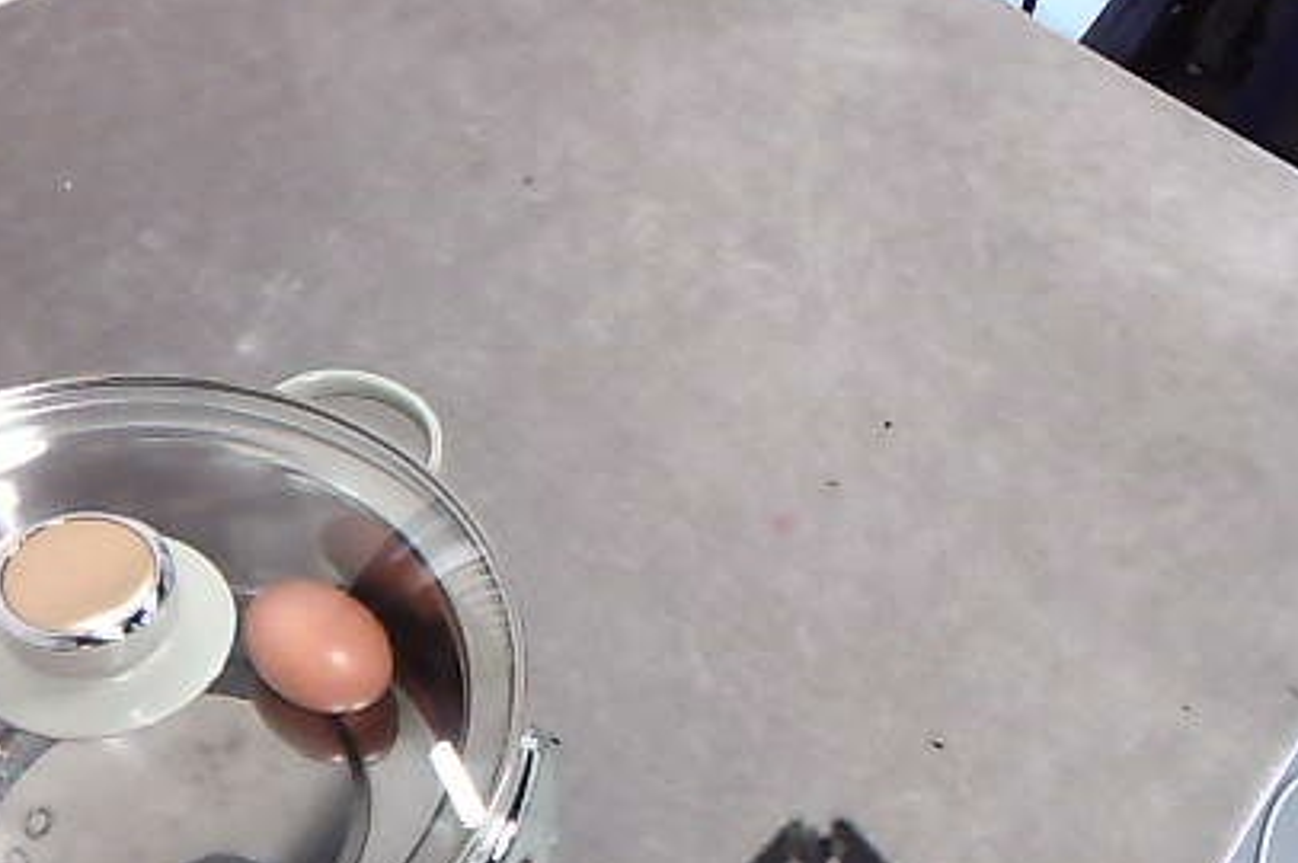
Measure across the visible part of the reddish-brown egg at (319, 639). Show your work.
Physical size ~ 4.8 cm
Endpoints: (319, 580), (319, 714)
Apparent size = 714 - 580 = 134 px
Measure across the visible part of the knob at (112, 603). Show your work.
Physical size ~ 6.2 cm
Endpoints: (45, 737), (150, 529)
Apparent size = sqrt((150 - 45)**2 + (737 - 529)**2) = 233 px
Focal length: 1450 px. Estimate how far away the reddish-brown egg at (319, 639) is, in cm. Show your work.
Depth = focal length * physical size / apparent size = 1450 * 4.8 / 134 = 51.9 cm
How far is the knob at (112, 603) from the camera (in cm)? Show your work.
Depth = focal length * physical size / apparent size = 1450 * 6.2 / 233 = 38.6 cm
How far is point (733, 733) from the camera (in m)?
0.616
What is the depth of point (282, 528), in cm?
51.7
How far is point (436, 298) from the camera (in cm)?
72.6
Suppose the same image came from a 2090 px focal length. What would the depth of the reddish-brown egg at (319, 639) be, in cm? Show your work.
Depth = focal length * physical size / apparent size = 2090 * 4.8 / 134 = 74.9 cm
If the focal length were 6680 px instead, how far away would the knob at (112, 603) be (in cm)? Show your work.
Depth = focal length * physical size / apparent size = 6680 * 6.2 / 233 = 177.8 cm
